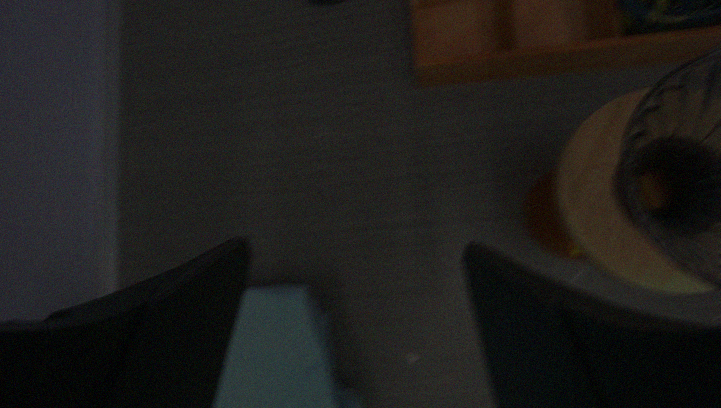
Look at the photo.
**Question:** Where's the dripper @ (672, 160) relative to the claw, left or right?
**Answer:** Right.

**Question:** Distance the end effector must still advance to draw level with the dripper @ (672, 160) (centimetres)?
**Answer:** 7.6 cm.

